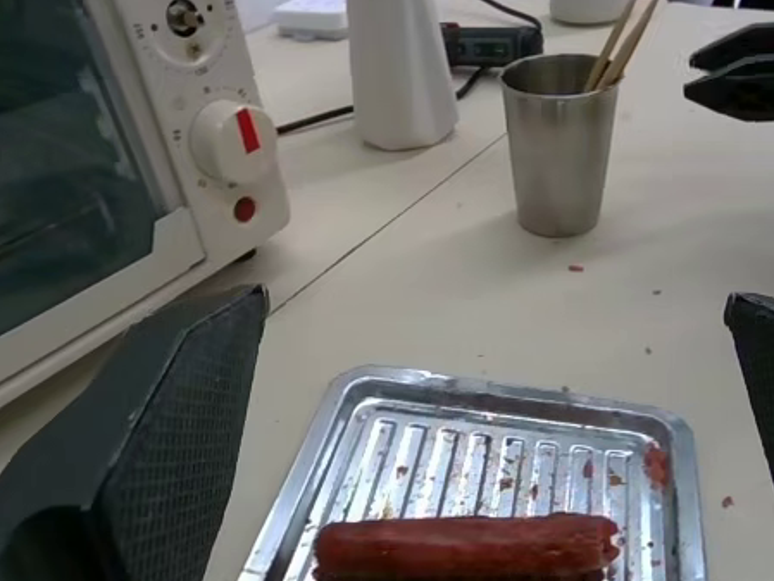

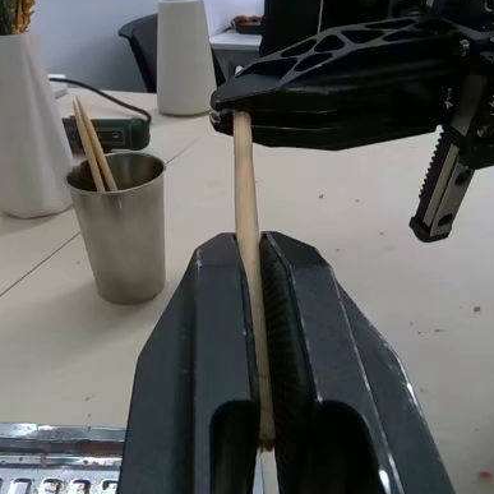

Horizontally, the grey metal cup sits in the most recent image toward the left.
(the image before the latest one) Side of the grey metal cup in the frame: right.
